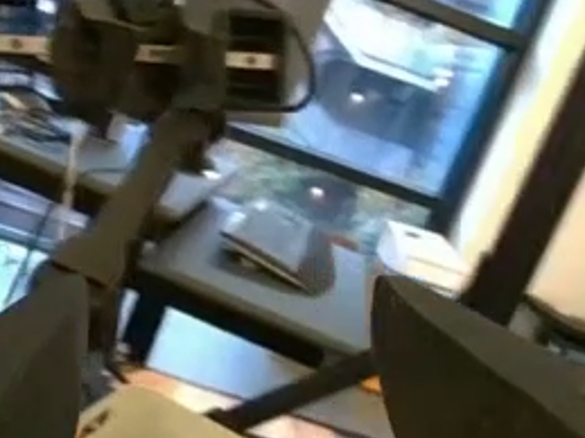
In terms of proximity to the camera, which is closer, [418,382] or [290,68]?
[418,382]

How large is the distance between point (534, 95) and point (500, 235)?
2.94 meters

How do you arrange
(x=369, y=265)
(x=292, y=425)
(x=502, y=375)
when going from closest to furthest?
(x=502, y=375), (x=292, y=425), (x=369, y=265)

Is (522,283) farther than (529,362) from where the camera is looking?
Yes

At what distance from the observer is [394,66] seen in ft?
11.75

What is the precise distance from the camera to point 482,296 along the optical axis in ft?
2.34

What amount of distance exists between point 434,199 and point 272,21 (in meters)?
3.37

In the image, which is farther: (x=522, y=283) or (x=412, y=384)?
(x=522, y=283)

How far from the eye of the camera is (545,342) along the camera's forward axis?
3.45m

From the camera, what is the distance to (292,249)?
132.7 centimetres

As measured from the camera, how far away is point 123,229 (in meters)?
0.69

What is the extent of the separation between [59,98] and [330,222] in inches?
129.88

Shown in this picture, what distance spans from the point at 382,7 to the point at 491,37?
529 millimetres

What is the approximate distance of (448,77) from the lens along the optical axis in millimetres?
3638

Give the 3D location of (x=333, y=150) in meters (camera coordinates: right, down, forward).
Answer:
(0.179, -0.337, 3.621)

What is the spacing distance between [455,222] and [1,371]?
3.77 meters

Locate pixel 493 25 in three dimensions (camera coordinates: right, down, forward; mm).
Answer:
(916, -908, 3583)

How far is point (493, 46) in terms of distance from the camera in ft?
11.87

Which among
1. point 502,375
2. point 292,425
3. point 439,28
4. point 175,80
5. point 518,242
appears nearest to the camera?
point 502,375

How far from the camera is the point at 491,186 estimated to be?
358.6 cm

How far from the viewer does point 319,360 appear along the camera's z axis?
1059mm

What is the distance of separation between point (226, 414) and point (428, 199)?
3.15 metres

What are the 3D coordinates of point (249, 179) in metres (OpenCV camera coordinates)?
(-0.221, -0.194, 3.572)
